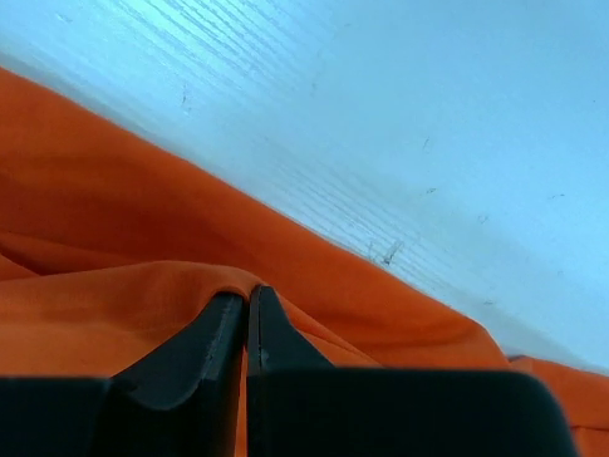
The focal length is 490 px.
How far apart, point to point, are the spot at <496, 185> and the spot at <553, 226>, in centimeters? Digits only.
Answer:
3.9
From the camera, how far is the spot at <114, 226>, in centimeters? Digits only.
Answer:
17.2
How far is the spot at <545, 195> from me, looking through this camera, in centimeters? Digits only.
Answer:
23.0
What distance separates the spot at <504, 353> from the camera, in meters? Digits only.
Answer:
0.248
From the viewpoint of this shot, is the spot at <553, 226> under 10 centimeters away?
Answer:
no
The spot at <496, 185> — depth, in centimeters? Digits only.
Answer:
22.1
